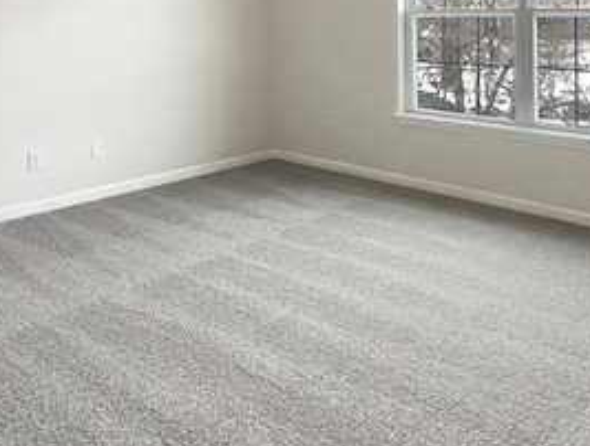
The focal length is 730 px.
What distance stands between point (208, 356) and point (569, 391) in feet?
4.60

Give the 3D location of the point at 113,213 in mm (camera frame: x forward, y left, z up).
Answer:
(5219, 1253, 77)

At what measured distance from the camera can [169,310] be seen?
3.50m

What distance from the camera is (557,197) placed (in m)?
4.79

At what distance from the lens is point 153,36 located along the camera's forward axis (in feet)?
19.1

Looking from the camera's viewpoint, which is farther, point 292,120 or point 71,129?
point 292,120

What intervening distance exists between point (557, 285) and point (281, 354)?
5.03 ft

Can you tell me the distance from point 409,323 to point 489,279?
72 centimetres

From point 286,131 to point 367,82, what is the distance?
1.12m

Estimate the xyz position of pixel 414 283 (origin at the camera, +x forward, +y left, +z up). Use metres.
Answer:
(3.74, -0.62, -0.31)

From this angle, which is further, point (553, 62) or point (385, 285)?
point (553, 62)

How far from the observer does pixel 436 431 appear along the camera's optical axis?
2425 mm

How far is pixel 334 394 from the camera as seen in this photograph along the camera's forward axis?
8.83ft

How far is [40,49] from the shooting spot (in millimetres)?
5176

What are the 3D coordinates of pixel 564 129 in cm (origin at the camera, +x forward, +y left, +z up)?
(481, -182, 64)

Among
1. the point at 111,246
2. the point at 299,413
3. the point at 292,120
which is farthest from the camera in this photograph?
the point at 292,120

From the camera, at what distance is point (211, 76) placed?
20.7 ft

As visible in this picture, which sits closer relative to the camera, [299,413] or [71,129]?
[299,413]

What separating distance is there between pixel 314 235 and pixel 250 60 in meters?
2.61

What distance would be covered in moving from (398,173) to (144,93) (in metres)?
2.11

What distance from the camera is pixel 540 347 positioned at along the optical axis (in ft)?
9.81

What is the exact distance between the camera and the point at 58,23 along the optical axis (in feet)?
17.2

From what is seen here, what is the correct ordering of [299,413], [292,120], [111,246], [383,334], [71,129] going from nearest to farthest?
[299,413], [383,334], [111,246], [71,129], [292,120]
